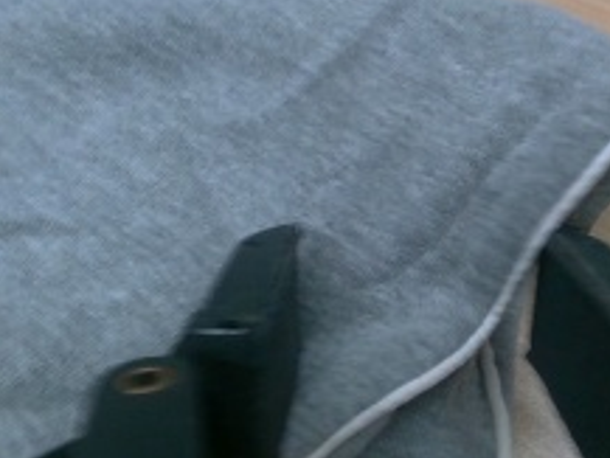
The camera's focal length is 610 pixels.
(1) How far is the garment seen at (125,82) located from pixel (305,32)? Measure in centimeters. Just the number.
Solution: 4.3
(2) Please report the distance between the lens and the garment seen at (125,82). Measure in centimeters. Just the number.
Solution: 14.1
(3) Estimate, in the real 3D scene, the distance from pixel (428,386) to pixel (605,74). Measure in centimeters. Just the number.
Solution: 6.0
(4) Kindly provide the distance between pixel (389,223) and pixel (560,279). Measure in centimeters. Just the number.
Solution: 3.2
